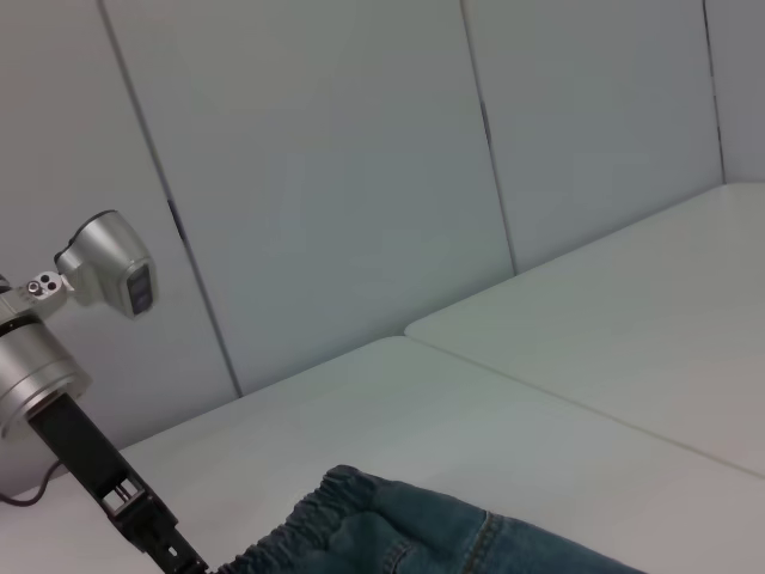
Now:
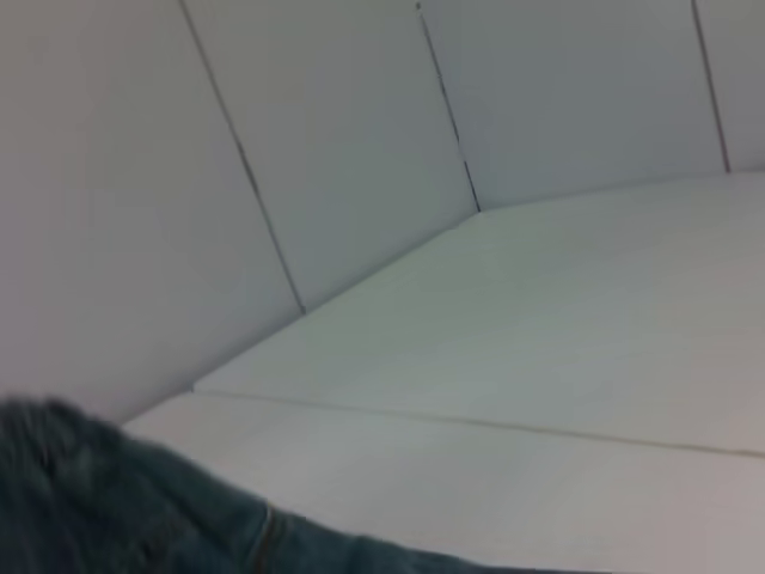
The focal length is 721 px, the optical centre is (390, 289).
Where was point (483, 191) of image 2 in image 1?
[733, 163]
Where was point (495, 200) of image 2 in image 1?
[745, 173]
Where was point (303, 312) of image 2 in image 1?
[514, 273]
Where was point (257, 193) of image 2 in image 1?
[490, 150]
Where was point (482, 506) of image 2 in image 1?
[677, 542]
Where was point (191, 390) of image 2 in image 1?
[402, 333]
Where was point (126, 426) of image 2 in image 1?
[343, 355]
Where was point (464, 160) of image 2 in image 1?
[717, 127]
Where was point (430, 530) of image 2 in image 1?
[620, 552]
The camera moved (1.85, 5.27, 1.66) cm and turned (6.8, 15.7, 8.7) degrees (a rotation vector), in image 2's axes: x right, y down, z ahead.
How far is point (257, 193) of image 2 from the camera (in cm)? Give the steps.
Match in image 1: (490, 150)
Lens distortion: small
Corrected for the turn = (490, 150) rotated by (-6.8, -15.7, -8.7) degrees = (276, 239)
Disparity in y = 239 - 193 = 46 px
Pixels from centre = 239 - 289 = -50 px
Depth = (focal length * move down - pixels from centre * move ahead) / disparity = (721 * 5.27 - (-50) * 1.66) / 46 = (3799.67 - (-83)) / 46 = 3882.67 / 46 = 84.4 cm
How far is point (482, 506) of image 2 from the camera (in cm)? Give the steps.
Match in image 1: (677, 542)
Lens distortion: small
Corrected for the turn = (677, 542) rotated by (-6.8, -15.7, -8.7) degrees = (513, 588)
Disparity in y = 588 - 506 = 82 px
Pixels from centre = 588 - 289 = 299 px
Depth = (focal length * move down - pixels from centre * move ahead) / disparity = (721 * 5.27 - 299 * 1.66) / 82 = (3799.67 - 496.34) / 82 = 3303.33 / 82 = 40.3 cm
